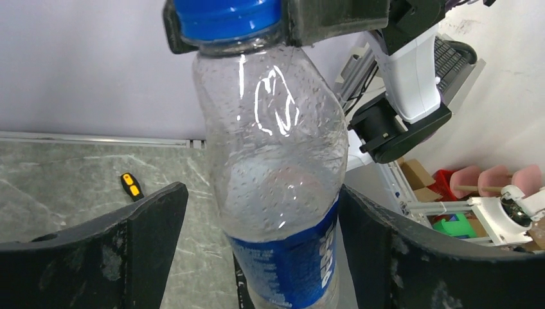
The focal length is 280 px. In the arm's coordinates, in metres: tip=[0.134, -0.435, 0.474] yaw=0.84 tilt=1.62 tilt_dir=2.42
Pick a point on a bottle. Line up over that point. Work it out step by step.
Bottle: at (277, 135)
Going straight down, the gripper lands at: (260, 188)
Error right in the picture ≈ -0.008 m (measured in the arm's xy plane; from this camera angle, the point appears right of the landing spot)
Error up in the picture ≈ -0.019 m (measured in the arm's xy plane; from this camera angle, the point appears above the landing spot)
Picture right, in the arm's axes = (cos(yaw), sin(yaw)) = (cos(0.84), sin(0.84)) = (0.667, 0.745)
Picture up, in the arm's axes = (-sin(yaw), cos(yaw)) = (-0.745, 0.667)
Move = error right × picture right + error up × picture up = -0.008 × (0.667, 0.745) + (-0.019) × (-0.745, 0.667) = (0.009, -0.019) m
New position = tip + move = (0.134, -0.435) + (0.009, -0.019) = (0.143, -0.454) m
Distance to move = √(0.009² + (-0.019)²) = 0.021 m
Lined up to begin with (within 0.02 m)? 0.021 ≥ 0.02, so no
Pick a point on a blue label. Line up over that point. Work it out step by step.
Blue label: at (288, 265)
Going straight down, the gripper lands at: (260, 188)
Error right in the picture ≈ 0.013 m
Error up in the picture ≈ -0.042 m
Picture right, in the arm's axes = (cos(yaw), sin(yaw)) = (cos(0.84), sin(0.84)) = (0.667, 0.745)
Picture up, in the arm's axes = (-sin(yaw), cos(yaw)) = (-0.745, 0.667)
Move = error right × picture right + error up × picture up = 0.013 × (0.667, 0.745) + (-0.042) × (-0.745, 0.667) = (0.040, -0.018) m
New position = tip + move = (0.134, -0.435) + (0.040, -0.018) = (0.174, -0.453) m
Distance to move = √(0.040² + (-0.018)²) = 0.044 m
Lined up to begin with (within 0.02 m)? 0.044 ≥ 0.02, so no
